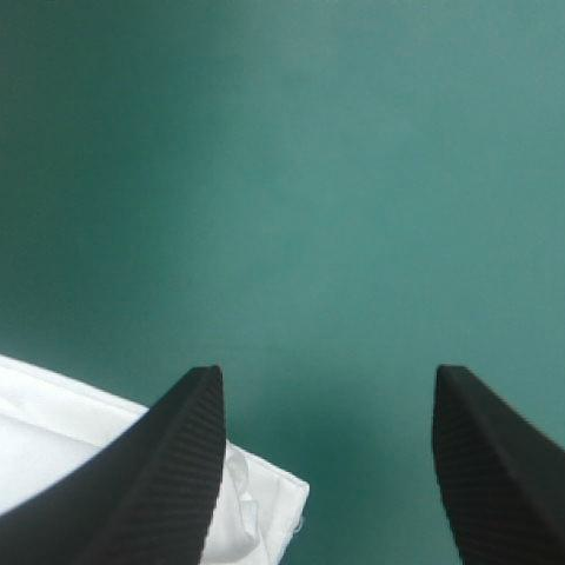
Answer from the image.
Does the T-shirt located at (25, 437) lie on the left-hand or right-hand side of the gripper?
Options: right | left
=> left
Forward distance along the gripper's axis, fingertips to the T-shirt located at (25, 437)?
Options: 45 mm | 85 mm
=> 85 mm
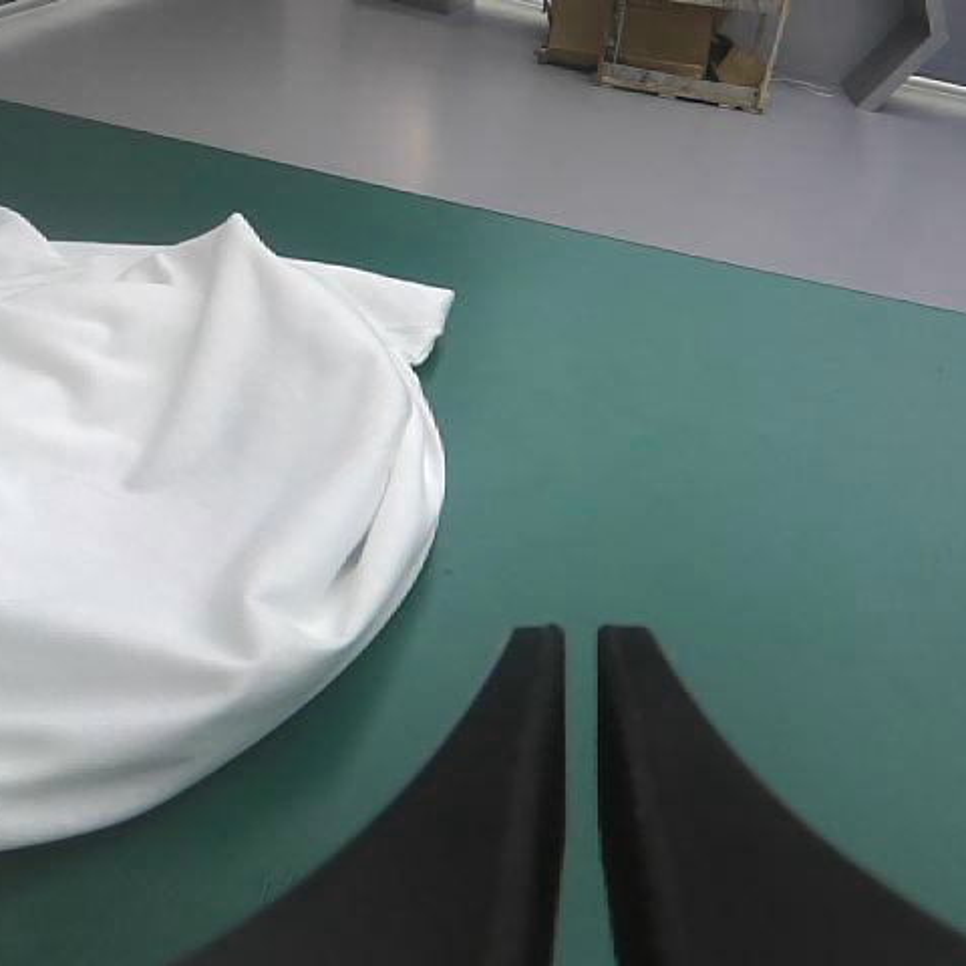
Does the T-shirt located at (143, 481) lie on the left-hand or right-hand side of the gripper?
Options: right | left
=> left
Forward distance along the gripper's axis, fingertips to the T-shirt located at (143, 481)?
Options: 396 mm | 239 mm | 655 mm | 145 mm
=> 239 mm
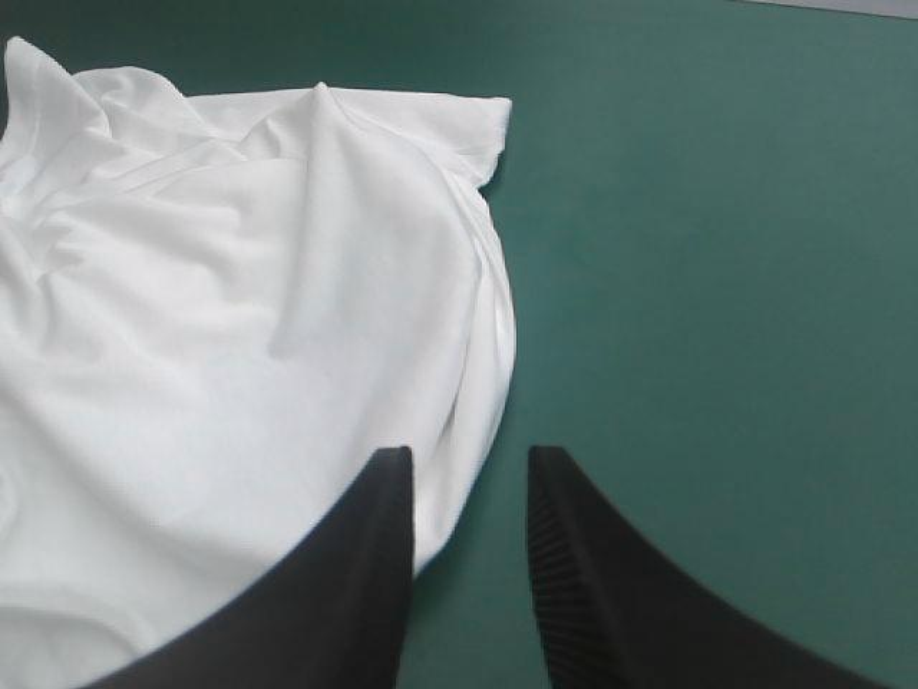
Does the T-shirt located at (217, 317) lie on the left-hand or right-hand side of the gripper?
Options: right | left
=> left
Forward distance along the gripper's axis, fingertips to the T-shirt located at (217, 317)?
Options: 398 mm | 224 mm | 707 mm | 126 mm
=> 224 mm
